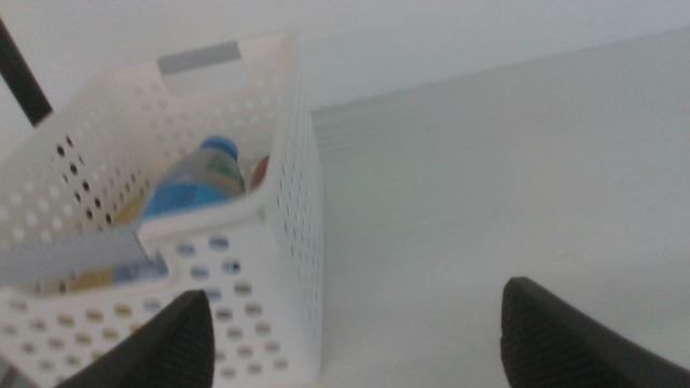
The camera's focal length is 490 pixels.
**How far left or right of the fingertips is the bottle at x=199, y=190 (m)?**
Looks like 0.096 m left.

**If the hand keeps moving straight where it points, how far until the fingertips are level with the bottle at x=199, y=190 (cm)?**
I'd say 19.0 cm.

